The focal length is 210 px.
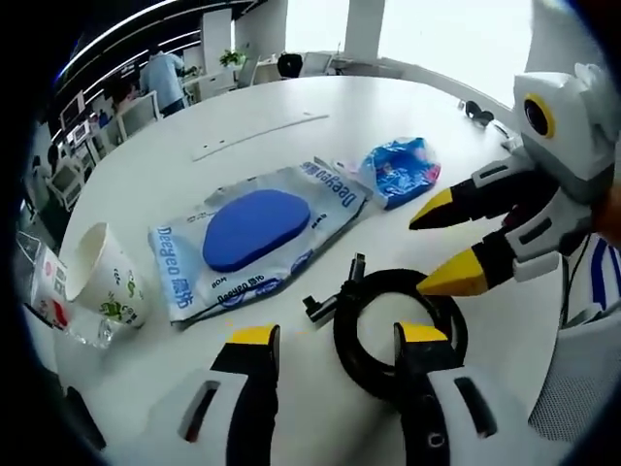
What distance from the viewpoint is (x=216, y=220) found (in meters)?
0.180

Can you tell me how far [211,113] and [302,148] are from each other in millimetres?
408

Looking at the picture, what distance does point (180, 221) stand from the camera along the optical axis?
0.568 ft

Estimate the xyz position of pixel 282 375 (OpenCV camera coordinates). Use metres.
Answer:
(-0.033, 0.095, 0.118)

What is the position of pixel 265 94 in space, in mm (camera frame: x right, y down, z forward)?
(-215, -482, 538)

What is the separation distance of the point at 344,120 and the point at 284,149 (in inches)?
6.75

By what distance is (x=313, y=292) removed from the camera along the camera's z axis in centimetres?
15.8

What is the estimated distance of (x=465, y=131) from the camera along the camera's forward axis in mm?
479

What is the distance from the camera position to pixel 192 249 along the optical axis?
163 millimetres

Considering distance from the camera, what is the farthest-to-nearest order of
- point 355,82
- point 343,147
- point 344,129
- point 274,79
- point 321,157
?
point 274,79, point 355,82, point 344,129, point 343,147, point 321,157

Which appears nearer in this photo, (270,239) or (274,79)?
(270,239)

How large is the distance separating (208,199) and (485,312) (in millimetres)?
313

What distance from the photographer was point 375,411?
10.3cm

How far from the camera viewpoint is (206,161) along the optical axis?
271 millimetres

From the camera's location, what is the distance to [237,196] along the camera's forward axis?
7.97 inches

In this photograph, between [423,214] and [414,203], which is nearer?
[423,214]

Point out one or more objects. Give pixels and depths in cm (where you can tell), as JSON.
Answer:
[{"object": "paper cup", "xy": [102, 277]}, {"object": "black cable coil", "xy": [347, 335]}, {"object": "white table", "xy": [291, 107], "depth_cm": 43.0}, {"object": "wipes pack", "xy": [257, 233], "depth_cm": 17.5}, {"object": "bottle", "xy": [49, 296]}, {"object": "small blue tissue packet", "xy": [400, 170], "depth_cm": 25.0}]

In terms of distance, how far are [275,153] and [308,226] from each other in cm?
15.9
